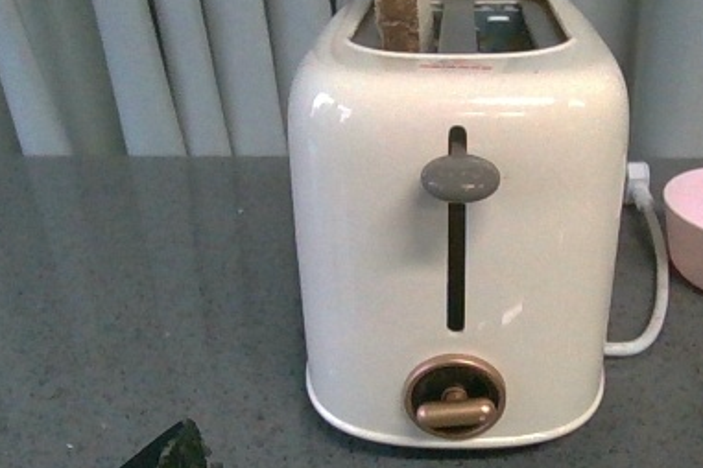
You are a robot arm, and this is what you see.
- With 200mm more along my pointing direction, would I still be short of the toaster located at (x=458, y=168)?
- no
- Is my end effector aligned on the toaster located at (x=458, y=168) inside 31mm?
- yes
